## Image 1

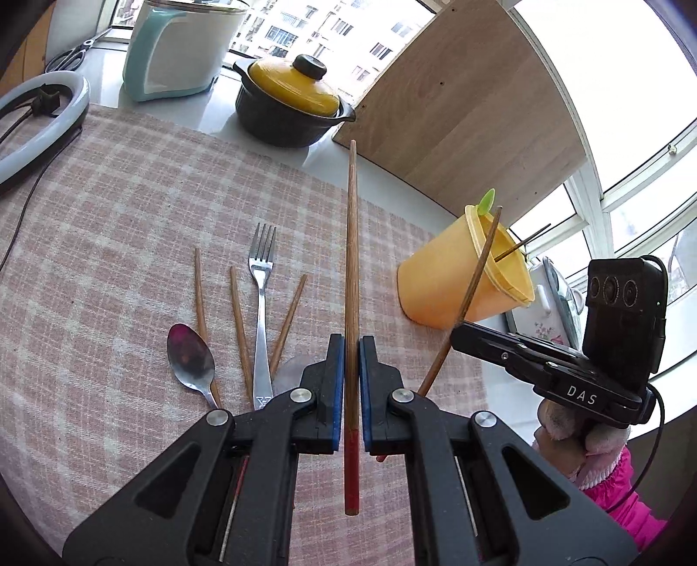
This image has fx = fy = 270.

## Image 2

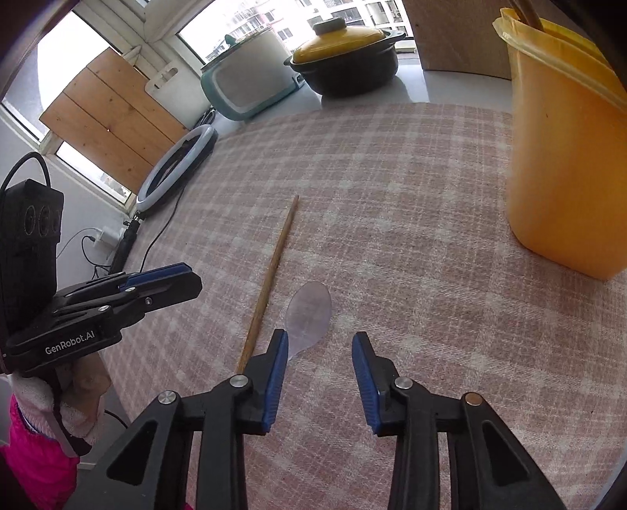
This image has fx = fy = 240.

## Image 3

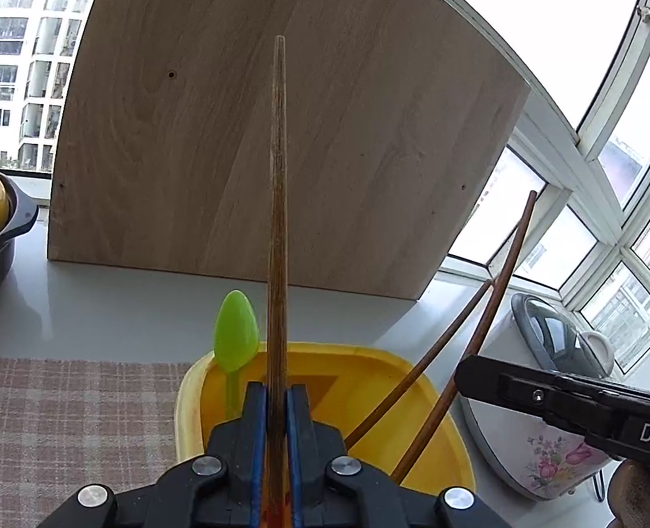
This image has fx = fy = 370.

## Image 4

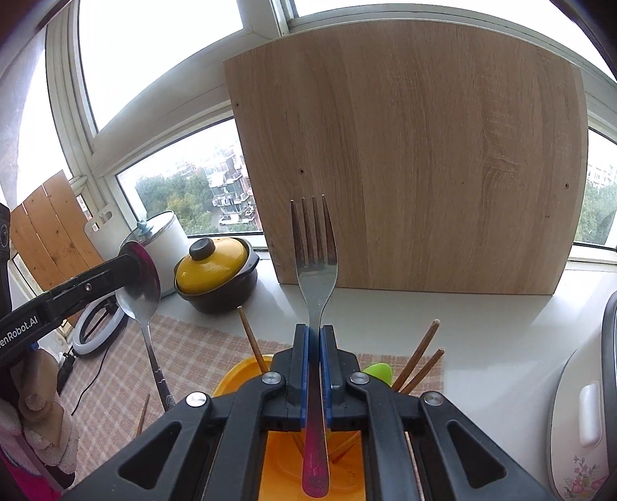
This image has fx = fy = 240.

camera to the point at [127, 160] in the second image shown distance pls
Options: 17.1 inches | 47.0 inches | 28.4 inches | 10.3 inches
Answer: 17.1 inches
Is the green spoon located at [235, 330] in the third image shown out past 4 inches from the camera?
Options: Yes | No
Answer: Yes
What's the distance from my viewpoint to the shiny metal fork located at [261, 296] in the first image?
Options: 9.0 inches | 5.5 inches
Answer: 9.0 inches
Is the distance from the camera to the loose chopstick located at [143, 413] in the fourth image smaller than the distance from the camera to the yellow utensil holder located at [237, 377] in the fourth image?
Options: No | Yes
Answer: No
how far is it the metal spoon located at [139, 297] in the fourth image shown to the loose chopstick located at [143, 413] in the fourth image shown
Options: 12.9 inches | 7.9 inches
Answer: 12.9 inches
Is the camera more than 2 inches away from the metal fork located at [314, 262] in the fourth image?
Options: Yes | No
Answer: Yes
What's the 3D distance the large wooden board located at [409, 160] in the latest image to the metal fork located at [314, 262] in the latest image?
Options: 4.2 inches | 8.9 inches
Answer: 8.9 inches
